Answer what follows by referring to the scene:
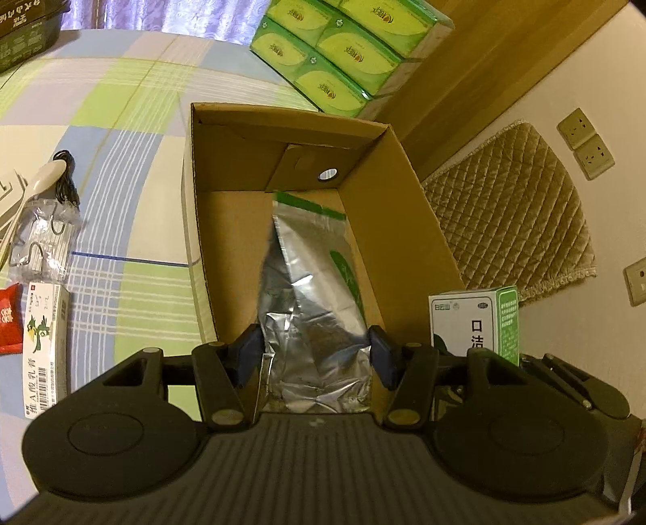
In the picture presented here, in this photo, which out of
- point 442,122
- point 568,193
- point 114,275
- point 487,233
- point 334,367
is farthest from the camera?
point 442,122

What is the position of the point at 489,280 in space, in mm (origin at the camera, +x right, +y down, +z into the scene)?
(405, 52, 629)

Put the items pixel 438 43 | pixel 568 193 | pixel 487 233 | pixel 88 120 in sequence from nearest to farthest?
pixel 88 120 < pixel 438 43 < pixel 568 193 < pixel 487 233

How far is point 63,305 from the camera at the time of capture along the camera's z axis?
0.201 meters

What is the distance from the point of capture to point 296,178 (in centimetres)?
35.3

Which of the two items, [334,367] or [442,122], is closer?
[334,367]

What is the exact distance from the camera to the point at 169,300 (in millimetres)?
266

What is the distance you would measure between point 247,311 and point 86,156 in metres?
0.275

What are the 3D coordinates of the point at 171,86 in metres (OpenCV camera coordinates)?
(-0.219, -0.258, 0.361)

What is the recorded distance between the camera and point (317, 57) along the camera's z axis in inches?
16.05

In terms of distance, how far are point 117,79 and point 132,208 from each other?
0.803 ft

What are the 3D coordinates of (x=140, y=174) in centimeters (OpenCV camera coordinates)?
(-20.5, -9.8, 29.7)

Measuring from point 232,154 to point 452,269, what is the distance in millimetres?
238

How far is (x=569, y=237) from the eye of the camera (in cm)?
46.4

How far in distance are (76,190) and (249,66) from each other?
362mm

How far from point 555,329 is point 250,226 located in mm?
687

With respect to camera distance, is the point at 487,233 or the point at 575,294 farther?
the point at 487,233

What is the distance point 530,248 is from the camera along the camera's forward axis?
54.8cm

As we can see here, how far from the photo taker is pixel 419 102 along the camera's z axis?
0.649 m

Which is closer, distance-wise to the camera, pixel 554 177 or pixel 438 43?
pixel 438 43

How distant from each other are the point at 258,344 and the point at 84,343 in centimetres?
21.2

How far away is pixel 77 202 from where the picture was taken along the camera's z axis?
250 mm

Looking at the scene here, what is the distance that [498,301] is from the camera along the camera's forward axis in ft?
0.487
